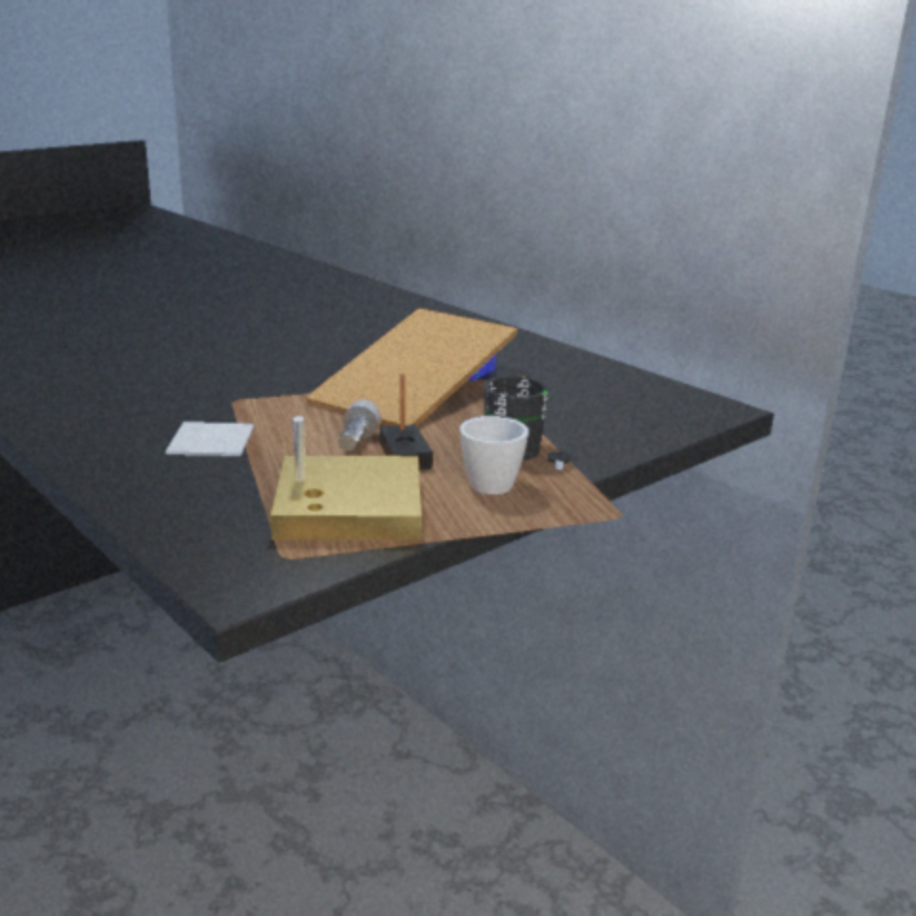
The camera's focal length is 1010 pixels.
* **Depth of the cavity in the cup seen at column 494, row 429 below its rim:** 0.05 m
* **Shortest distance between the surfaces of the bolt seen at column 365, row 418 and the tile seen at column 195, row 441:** 0.10 m
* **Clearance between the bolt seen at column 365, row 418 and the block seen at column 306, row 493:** 0.04 m
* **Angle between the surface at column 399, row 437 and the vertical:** 89°
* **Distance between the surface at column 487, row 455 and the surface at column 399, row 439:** 0.13 m
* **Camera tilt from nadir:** 66°
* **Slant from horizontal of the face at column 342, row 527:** 90°
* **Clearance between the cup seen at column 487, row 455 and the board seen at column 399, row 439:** 0.04 m
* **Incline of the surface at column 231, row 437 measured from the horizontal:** 0°
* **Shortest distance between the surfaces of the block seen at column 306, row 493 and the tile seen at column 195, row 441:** 0.07 m
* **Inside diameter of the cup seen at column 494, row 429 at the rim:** 0.06 m
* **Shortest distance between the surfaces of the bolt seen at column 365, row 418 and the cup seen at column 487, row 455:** 0.12 m
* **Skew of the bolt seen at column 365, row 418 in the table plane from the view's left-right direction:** 81°
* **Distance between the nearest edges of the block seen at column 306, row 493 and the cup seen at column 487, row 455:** 0.04 m
